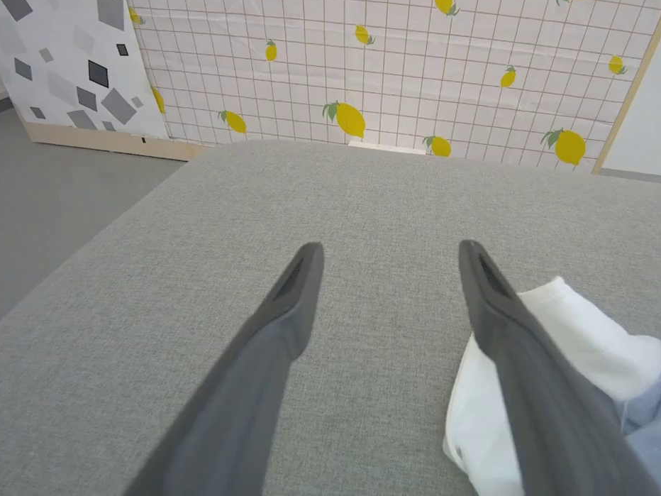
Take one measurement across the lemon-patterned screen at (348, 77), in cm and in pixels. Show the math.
Actual size ~ 125.1 cm
Edge pixels: (149, 77), (634, 77)
Size in the image = 634 - 149 = 485 px
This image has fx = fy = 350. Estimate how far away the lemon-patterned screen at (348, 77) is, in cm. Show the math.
Depth = focal length * actual size / size in the image = 350 * 125.1 / 485 = 90.3 cm
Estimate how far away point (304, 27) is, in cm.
82.1
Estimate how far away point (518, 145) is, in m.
0.92
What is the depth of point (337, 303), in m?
0.24
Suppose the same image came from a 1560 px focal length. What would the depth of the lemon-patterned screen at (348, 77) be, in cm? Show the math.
Depth = focal length * actual size / size in the image = 1560 * 125.1 / 485 = 402.4 cm
